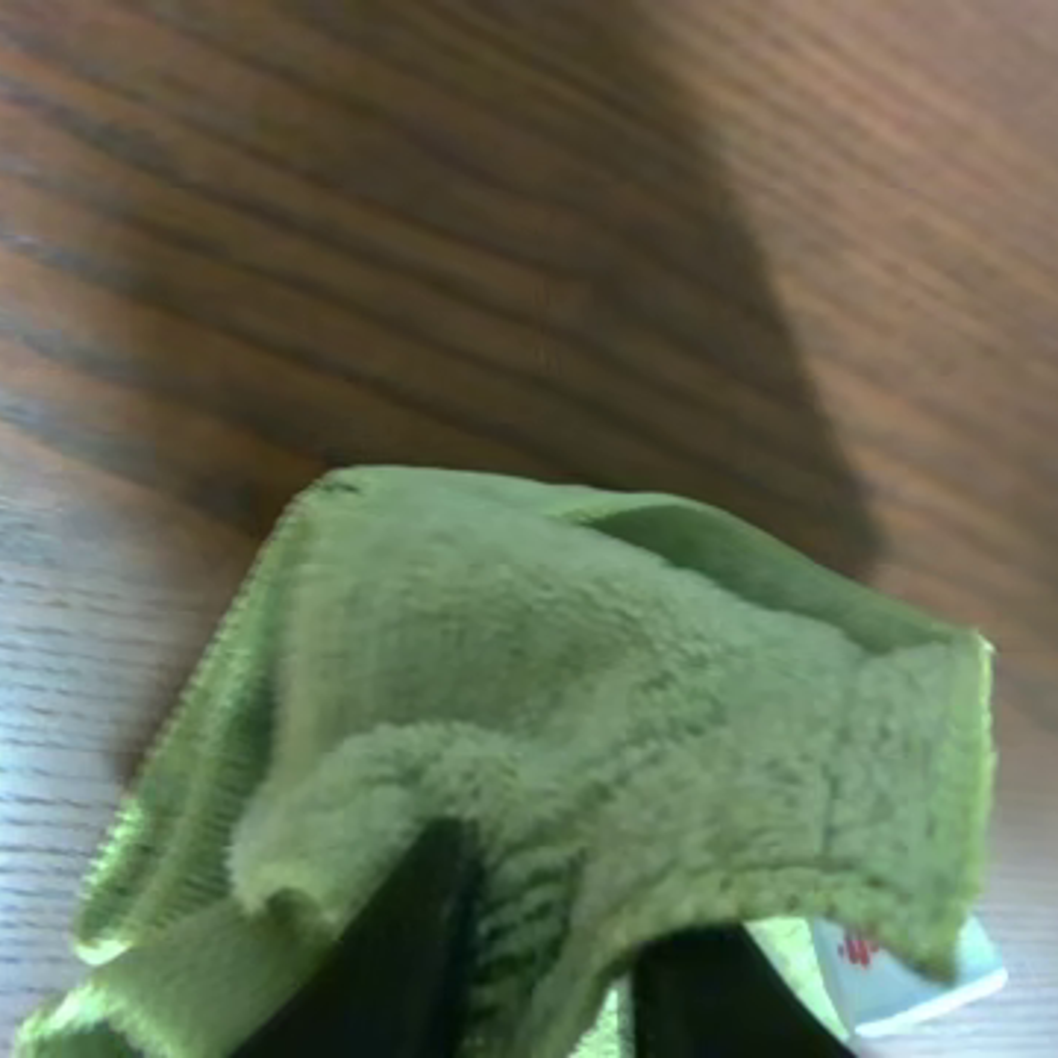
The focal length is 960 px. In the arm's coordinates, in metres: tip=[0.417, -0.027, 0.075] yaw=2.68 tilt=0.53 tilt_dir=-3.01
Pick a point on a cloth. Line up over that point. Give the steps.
Cloth: at (398, 689)
Spot straight below the gripper: (325, 643)
Error right in the picture ≈ -0.001 m
Error up in the picture ≈ 0.007 m (measured parallel to the ground, though from here the point appears below the landing spot)
Picture right, in the arm's axes = (cos(yaw), sin(yaw)) = (cos(2.68), sin(2.68)) = (-0.895, 0.445)
Picture up, in the arm's axes = (-sin(yaw), cos(yaw)) = (-0.445, -0.895)
Move = error right × picture right + error up × picture up = -0.001 × (-0.895, 0.445) + 0.007 × (-0.445, -0.895) = (-0.002, -0.007) m
New position = tip + move = (0.417, -0.027) + (-0.002, -0.007) = (0.415, -0.034) m
Length of the move = √((-0.002)² + (-0.007)²) = 0.007 m
Lined up before moving (within 0.02 m)? 0.007 < 0.02, so yes
